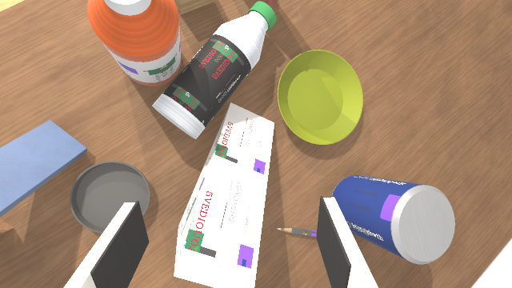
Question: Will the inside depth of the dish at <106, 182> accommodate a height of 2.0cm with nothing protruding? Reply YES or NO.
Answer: NO.

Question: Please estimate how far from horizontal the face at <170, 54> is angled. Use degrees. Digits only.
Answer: 90

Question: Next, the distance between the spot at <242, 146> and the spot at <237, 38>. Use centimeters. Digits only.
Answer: 10.7

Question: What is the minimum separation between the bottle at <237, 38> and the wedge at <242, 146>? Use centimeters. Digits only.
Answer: 1.2

